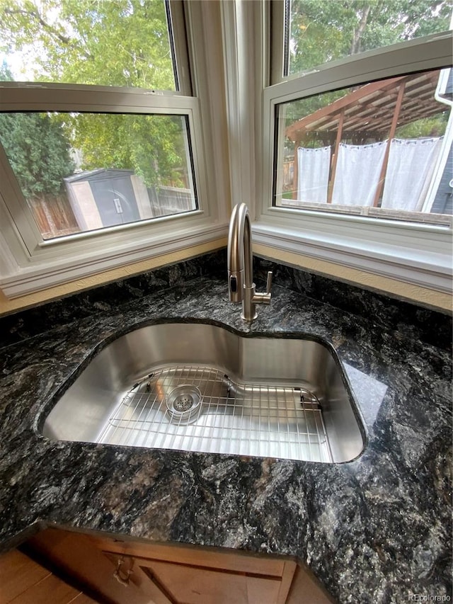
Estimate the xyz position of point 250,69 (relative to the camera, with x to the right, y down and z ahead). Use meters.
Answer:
(0.08, -0.79, 0.88)

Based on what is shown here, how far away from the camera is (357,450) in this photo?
565mm

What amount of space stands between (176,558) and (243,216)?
732 mm

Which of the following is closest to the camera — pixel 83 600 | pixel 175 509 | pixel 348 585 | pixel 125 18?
pixel 348 585

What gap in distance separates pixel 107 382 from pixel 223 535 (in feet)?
1.98

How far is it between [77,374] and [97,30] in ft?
3.14

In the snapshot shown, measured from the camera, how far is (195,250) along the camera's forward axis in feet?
3.58

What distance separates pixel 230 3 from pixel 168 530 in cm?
130

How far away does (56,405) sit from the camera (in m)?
0.64

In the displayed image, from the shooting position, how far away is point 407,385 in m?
0.60

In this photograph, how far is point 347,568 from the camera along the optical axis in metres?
0.34

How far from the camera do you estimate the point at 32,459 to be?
1.63 ft

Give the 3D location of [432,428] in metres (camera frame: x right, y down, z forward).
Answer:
(0.40, 0.25, 0.51)

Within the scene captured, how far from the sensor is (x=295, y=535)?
1.25ft

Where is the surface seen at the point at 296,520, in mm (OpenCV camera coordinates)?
(108, 335, 397)

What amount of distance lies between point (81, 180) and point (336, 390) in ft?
3.24

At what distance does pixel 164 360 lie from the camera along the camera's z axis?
3.22 ft

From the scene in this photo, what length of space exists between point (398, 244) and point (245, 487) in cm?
72

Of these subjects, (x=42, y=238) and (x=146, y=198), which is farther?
(x=146, y=198)

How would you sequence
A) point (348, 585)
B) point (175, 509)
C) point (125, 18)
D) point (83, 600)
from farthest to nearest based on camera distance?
point (125, 18), point (83, 600), point (175, 509), point (348, 585)

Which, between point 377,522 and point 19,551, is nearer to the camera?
point 377,522

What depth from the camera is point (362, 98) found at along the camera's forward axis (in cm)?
72

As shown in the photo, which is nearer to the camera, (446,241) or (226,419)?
(446,241)
